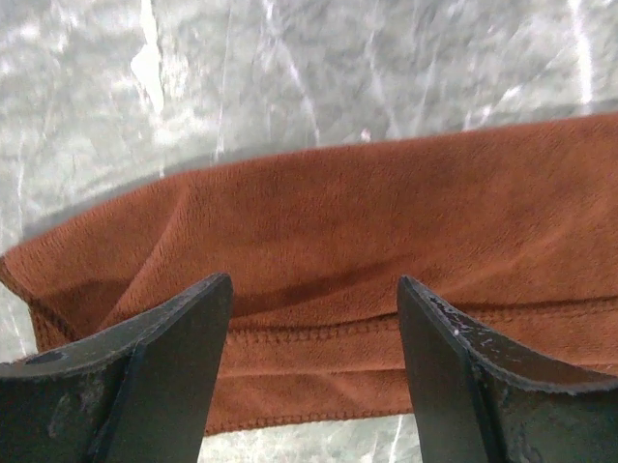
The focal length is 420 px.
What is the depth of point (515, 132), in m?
0.184
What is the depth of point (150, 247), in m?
0.197
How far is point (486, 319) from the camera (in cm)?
20.0
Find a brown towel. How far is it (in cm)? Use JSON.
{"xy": [577, 212], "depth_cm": 19.0}
